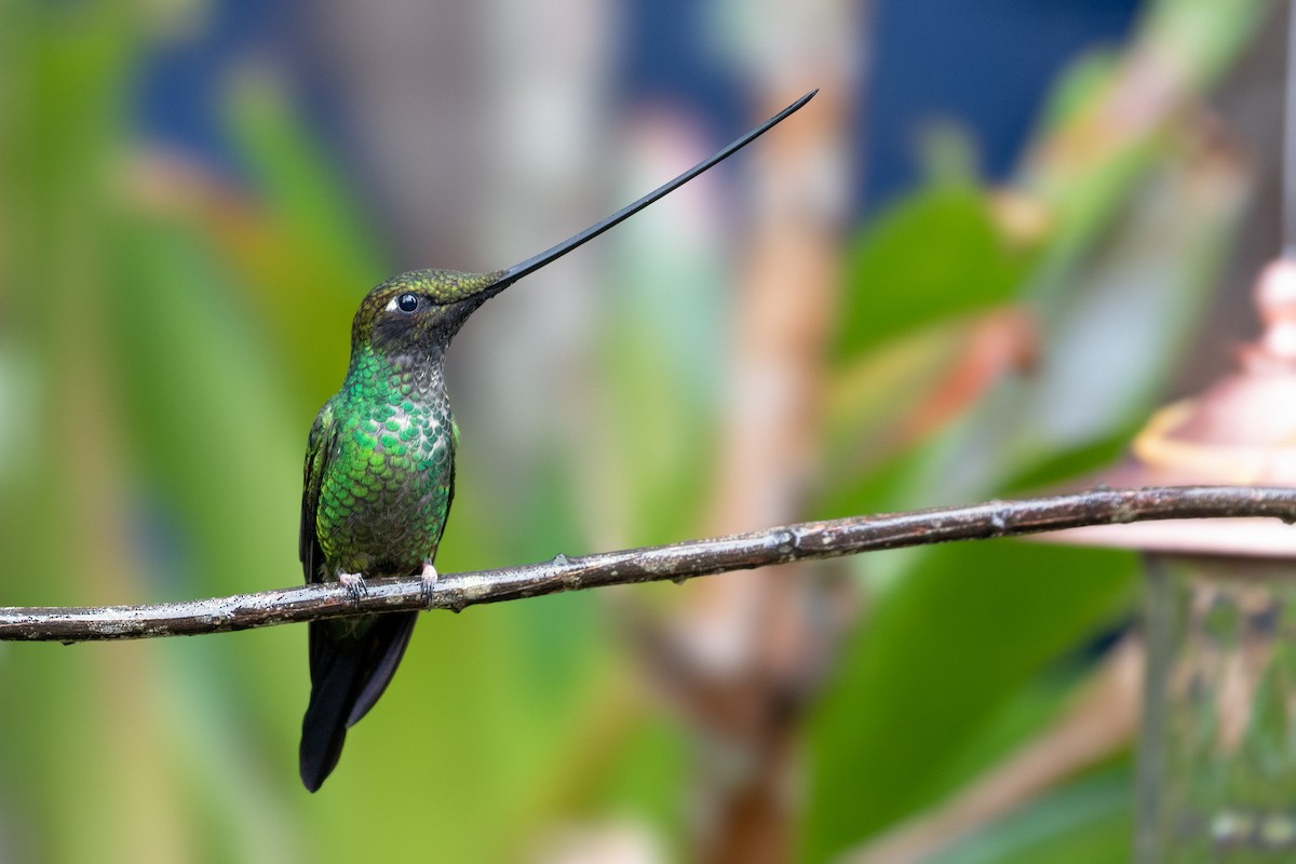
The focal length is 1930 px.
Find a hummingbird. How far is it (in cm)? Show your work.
Location: (397, 469)
Edge pixels: (305, 780), (812, 91)
Size in pixels = √((812 − 305)² + (780 − 91)²) = 855 px
True size ≈ 20.0 cm
Depth = focal length × true size / size in pixels = 1930 × 20.0 / 855 = 45.1 cm
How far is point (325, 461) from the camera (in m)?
0.464
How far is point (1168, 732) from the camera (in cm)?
53.9
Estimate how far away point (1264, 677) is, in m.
0.529
